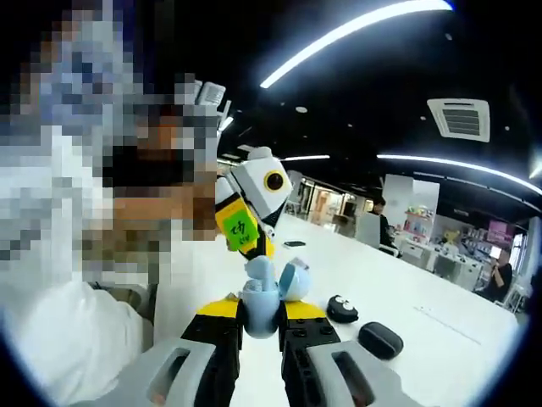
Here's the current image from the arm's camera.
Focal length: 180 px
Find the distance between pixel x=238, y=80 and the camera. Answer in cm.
240.6
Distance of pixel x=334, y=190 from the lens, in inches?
209.2
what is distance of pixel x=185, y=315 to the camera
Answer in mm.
221
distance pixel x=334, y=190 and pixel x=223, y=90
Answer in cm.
442.8
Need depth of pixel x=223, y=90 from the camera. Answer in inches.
78.5
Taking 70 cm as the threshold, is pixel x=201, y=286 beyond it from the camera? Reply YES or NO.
NO
